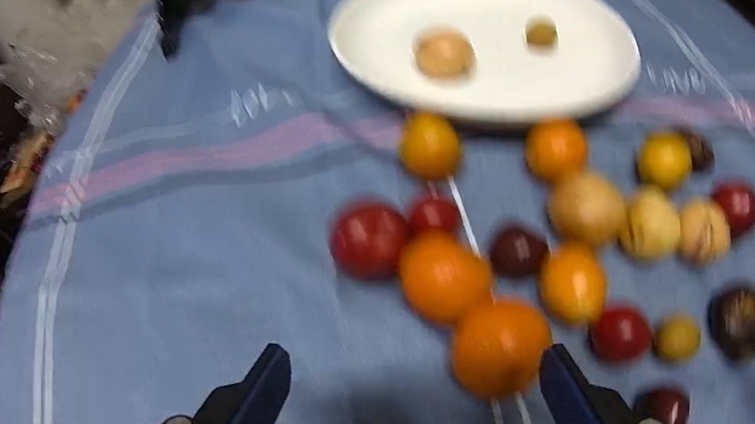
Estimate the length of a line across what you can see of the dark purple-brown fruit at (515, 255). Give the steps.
Real size ~ 2.7 cm
Endpoints: (505, 276), (528, 230)
Size in pixels = sqrt((528 - 505)**2 + (276 - 230)**2) = 51 px
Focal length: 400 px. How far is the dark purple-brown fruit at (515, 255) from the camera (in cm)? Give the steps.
Depth = focal length * real size / size in pixels = 400 * 2.7 / 51 = 21.2 cm
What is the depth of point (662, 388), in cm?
15.6
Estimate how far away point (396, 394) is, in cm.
18.0
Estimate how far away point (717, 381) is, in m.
0.164
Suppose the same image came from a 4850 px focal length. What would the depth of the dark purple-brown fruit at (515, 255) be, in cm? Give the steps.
Depth = focal length * real size / size in pixels = 4850 * 2.7 / 51 = 256.8 cm
